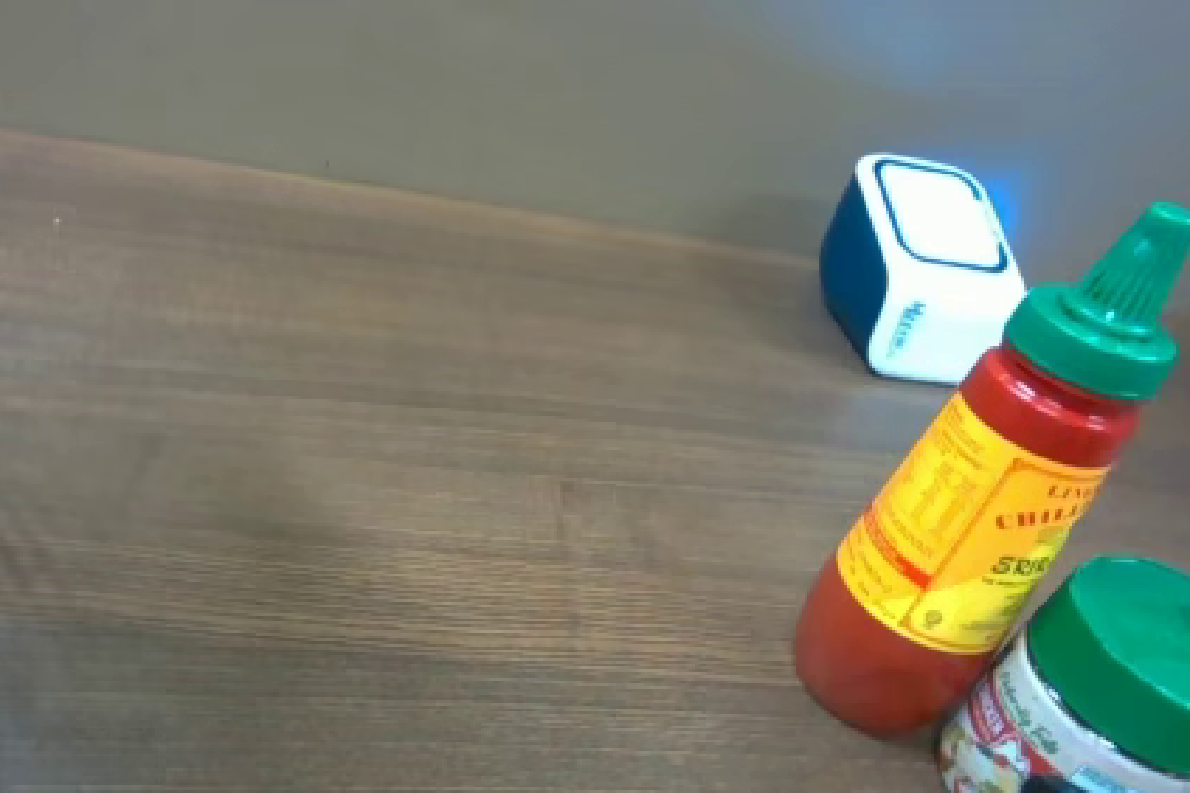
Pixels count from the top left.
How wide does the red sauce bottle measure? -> Around 4.9 cm across.
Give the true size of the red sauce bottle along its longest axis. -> close to 18.1 cm
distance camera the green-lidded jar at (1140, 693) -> The camera is 24.2 cm from the green-lidded jar at (1140, 693).
